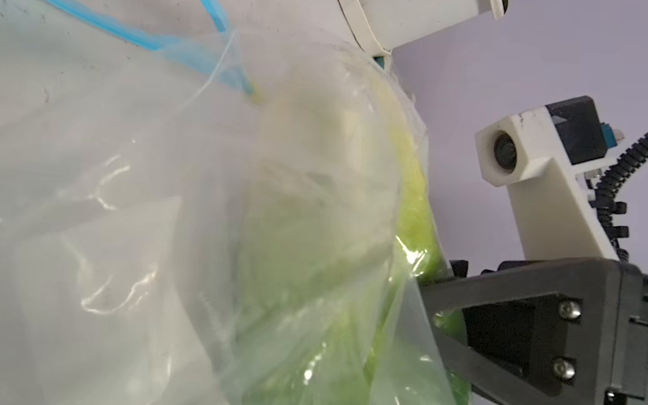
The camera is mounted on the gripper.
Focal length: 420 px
range offset the spot at x=522, y=63 behind the spot at x=501, y=387:
17 inches
distance camera to the spot at x=512, y=387:
7 inches
the spot at x=153, y=8 observed depth:
8 inches
